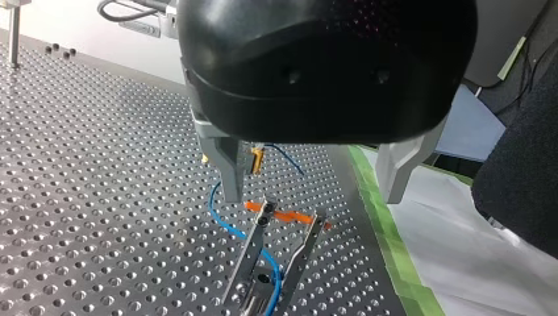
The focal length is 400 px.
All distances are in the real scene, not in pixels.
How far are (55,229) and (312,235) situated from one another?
0.26 meters

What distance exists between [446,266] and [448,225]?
155 mm

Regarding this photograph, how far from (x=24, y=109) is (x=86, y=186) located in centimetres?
17.2

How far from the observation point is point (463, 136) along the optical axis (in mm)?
1005

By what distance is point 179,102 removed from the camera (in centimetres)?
69.7

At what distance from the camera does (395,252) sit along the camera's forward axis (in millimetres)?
502

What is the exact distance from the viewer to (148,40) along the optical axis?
43.66 inches

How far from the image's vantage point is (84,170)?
42.9cm

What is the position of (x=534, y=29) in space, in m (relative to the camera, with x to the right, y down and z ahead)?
(0.693, -0.388, 1.103)

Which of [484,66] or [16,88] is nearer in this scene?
[16,88]

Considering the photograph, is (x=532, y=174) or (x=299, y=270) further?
(x=532, y=174)

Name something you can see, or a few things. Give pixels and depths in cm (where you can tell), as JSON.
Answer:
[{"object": "orange strip", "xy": [286, 216]}, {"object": "forked metal clip", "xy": [254, 253], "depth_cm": 18.3}, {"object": "blue cable", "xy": [234, 231]}]

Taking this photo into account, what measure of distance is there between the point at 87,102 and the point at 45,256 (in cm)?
32.3

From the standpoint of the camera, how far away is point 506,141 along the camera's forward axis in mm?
817

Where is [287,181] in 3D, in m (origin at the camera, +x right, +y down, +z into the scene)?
(0.006, 0.015, 0.572)

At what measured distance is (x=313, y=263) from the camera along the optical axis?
1.407ft

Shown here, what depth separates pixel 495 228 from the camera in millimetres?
770

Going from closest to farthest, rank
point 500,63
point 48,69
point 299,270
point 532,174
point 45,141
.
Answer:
1. point 299,270
2. point 45,141
3. point 48,69
4. point 532,174
5. point 500,63
